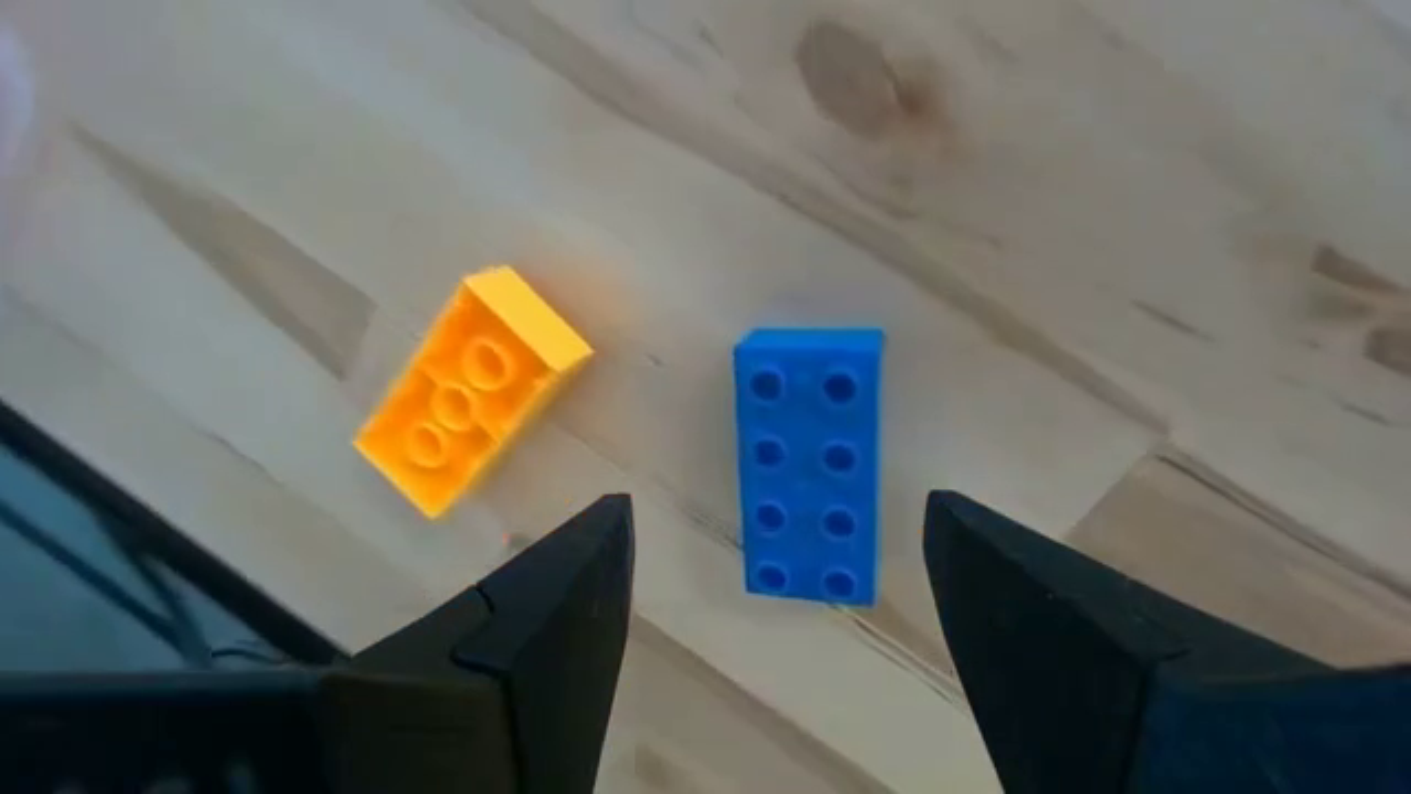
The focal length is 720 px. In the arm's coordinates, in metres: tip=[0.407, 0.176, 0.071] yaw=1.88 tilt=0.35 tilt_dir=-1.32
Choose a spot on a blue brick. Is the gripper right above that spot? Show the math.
Blue brick: pixel (805, 462)
Spot straight below the gripper: (845, 414)
Error right in the image ≈ -0.008 m
Error up in the image ≈ -0.012 m
Image right, in the arm's axes = (cos(yaw), sin(yaw)) = (cos(1.88), sin(1.88)) = (-0.304, 0.953)
Image up, in the arm's axes = (-sin(yaw), cos(yaw)) = (-0.953, -0.304)
Move = error right × image right + error up × image up = -0.008 × (-0.304, 0.953) + (-0.012) × (-0.953, -0.304) = (0.014, -0.004) m
New position = tip + move = (0.407, 0.176) + (0.014, -0.004) = (0.421, 0.172) m
Distance to move = √(0.014² + (-0.004)²) = 0.015 m
Lined up (within 0.02 m)? 0.015 < 0.02, so yes
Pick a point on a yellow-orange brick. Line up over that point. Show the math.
Yellow-orange brick: pixel (470, 391)
Spot straight below the gripper: (845, 414)
Error right in the image ≈ -0.092 m
Error up in the image ≈ -0.004 m
Image right, in the arm's axes = (cos(yaw), sin(yaw)) = (cos(1.88), sin(1.88)) = (-0.304, 0.953)
Image up, in the arm's axes = (-sin(yaw), cos(yaw)) = (-0.953, -0.304)
Move = error right × image right + error up × image up = -0.092 × (-0.304, 0.953) + (-0.004) × (-0.953, -0.304) = (0.032, -0.086) m
New position = tip + move = (0.407, 0.176) + (0.032, -0.086) = (0.439, 0.090) m
Distance to move = √(0.032² + (-0.086)²) = 0.092 m
Lined up before moving (within 0.02 m)? 0.092 ≥ 0.02, so no
